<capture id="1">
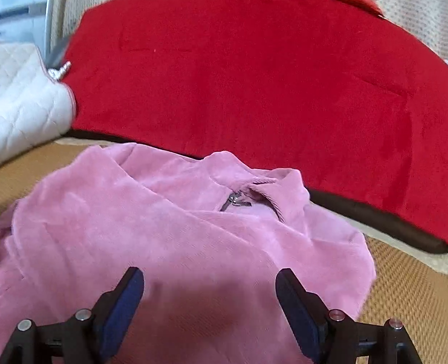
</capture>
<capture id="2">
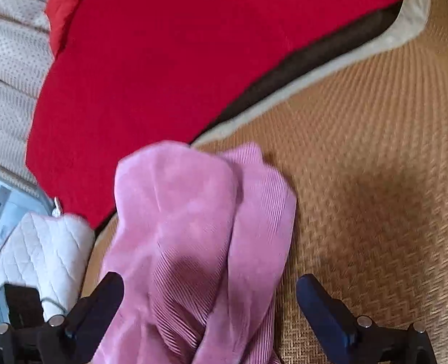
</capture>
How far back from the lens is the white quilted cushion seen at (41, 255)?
The depth is 0.690 meters.
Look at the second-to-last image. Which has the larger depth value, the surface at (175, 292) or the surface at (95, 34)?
Looks like the surface at (95, 34).
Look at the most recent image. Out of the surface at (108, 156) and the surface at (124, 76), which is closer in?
Closer: the surface at (124, 76)
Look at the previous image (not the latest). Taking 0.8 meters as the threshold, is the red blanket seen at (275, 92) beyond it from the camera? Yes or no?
no
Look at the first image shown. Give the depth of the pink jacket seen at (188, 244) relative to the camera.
The depth is 0.206 meters.
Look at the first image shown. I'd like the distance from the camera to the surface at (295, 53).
Roughly 0.441 meters from the viewpoint.
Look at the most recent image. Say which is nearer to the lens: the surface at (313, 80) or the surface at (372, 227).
That would be the surface at (372, 227).
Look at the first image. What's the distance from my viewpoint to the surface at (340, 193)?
Somewhere near 0.387 meters.
